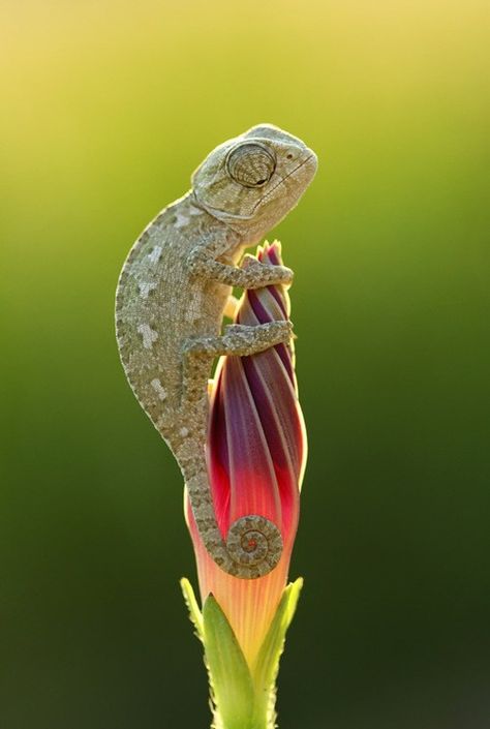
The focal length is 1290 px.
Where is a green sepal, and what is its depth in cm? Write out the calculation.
Position in the image: (273, 654)
Edges: (257, 725), (299, 577)
Apparent size = sqrt((299 - 257)**2 + (725 - 577)**2) = 154 px
Real size ~ 1.6 cm
Depth = focal length * real size / apparent size = 1290 * 1.6 / 154 = 13.4 cm
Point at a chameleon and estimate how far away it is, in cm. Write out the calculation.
Position in the image: (196, 310)
Edges: (215, 562), (227, 140)
Apparent size = sqrt((227 - 215)**2 + (562 - 140)**2) = 422 px
Real size ~ 4.7 cm
Depth = focal length * real size / apparent size = 1290 * 4.7 / 422 = 14.4 cm
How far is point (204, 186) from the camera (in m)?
0.148
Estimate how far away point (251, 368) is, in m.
0.137
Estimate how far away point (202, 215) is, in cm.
15.0
